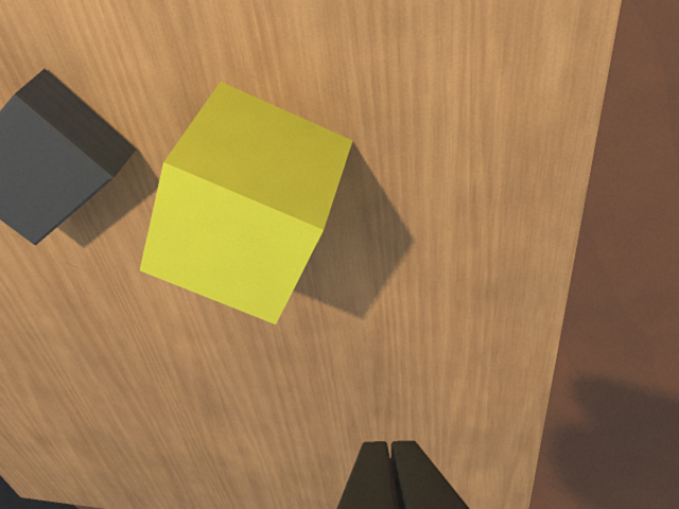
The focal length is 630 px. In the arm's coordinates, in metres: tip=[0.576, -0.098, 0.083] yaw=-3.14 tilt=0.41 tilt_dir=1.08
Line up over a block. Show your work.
Block: at (243, 203)
Where the gripper would land: (435, 141)
Gap right in the image ≈ -0.056 m
Gap up in the image ≈ 0.004 m
Image right, in the arm's axes = (cos(yaw), sin(yaw)) = (cos(-3.14), sin(-3.14)) = (-1.000, -0.002)
Image up, in the arm's axes = (-sin(yaw), cos(yaw)) = (0.002, -1.000)
Move = gap right × image right + gap up × image up = -0.056 × (-1.000, -0.002) + 0.004 × (0.002, -1.000) = (0.056, -0.004) m
Goal = tip + move = (0.576, -0.098) + (0.056, -0.004) = (0.632, -0.102) m
Length of the move = √(0.056² + (-0.004)²) = 0.056 m
Lined up before the move (within 0.02 m)? 0.056 ≥ 0.02, so no
